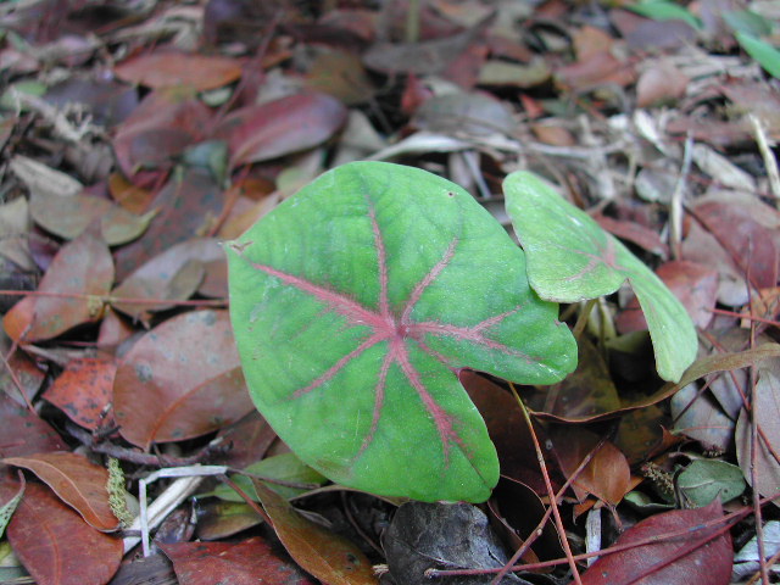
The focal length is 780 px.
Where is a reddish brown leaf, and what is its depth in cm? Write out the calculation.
Position in the image: (180, 380)
Edges: (122, 435), (232, 333)
Span in the image = sqrt((232 - 122)**2 + (435 - 333)**2) = 150 px
True span ~ 5.3 cm
Depth = focal length * true span / span in the image = 780 * 5.3 / 150 = 27.6 cm
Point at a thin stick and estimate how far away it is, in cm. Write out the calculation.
Position in the image: (616, 547)
Edges: (425, 574), (779, 496)
Span in the image = sqrt((779 - 425)**2 + (574 - 496)**2) = 362 px
True span ~ 10.7 cm
Depth = focal length * true span / span in the image = 780 * 10.7 / 362 = 23.1 cm
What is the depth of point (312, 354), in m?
0.23
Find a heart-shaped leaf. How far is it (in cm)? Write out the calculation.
Position in the image: (386, 328)
Edges: (306, 187), (484, 499)
Span in the image = sqrt((484 - 306)**2 + (499 - 187)**2) = 359 px
True span ~ 10.5 cm
Depth = focal length * true span / span in the image = 780 * 10.5 / 359 = 22.8 cm
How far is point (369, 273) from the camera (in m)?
0.23
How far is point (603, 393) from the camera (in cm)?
26.0
